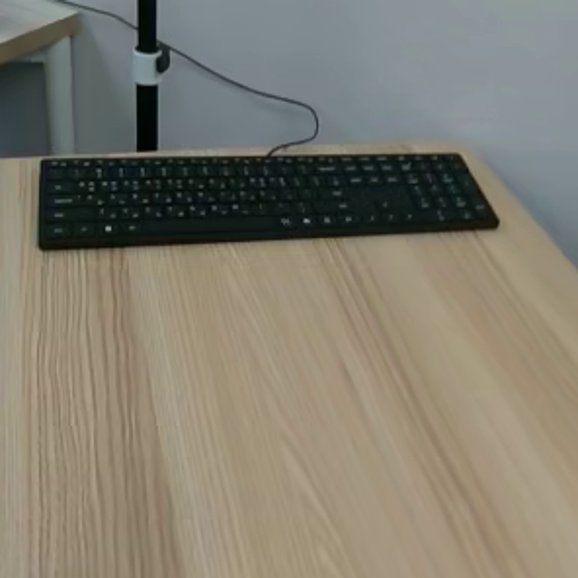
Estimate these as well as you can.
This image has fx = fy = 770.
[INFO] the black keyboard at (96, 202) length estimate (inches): 15.9
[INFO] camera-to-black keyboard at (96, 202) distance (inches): 25.6
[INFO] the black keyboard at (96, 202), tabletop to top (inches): 0.6
